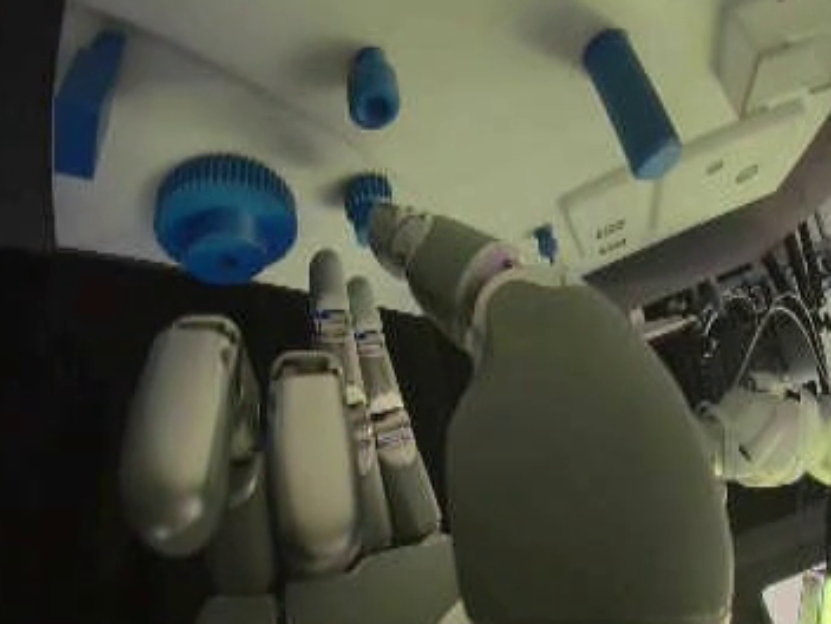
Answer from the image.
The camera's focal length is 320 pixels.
Give me the longest visible dimension of the small blue stud at pixel (371, 83). Answer in a sentence.

The actual length of the small blue stud at pixel (371, 83) is close to 1.8 cm.

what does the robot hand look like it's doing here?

reaching for a small blue part

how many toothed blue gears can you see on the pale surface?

There are two toothed blue gears.

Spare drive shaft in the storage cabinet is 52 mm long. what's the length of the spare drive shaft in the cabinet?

The spare drive shaft is 52 mm long.

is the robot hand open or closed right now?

partly open

